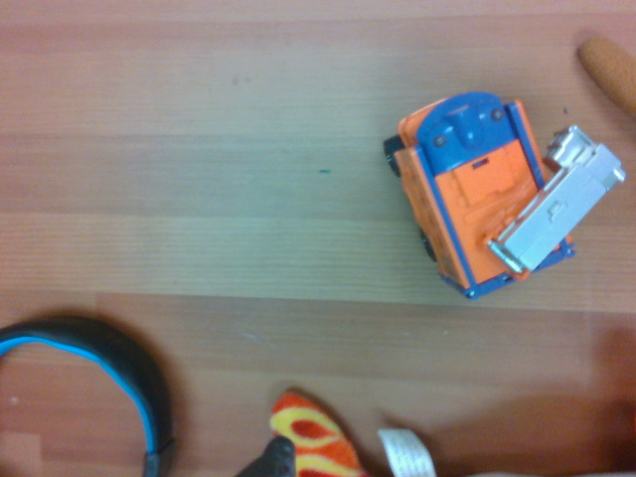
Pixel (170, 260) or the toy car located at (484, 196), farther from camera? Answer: pixel (170, 260)
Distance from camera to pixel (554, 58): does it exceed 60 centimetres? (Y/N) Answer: N
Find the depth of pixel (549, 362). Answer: 34 centimetres
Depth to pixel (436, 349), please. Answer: 35 centimetres
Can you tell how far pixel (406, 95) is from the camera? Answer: 34 centimetres
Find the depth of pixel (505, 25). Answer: 33 centimetres
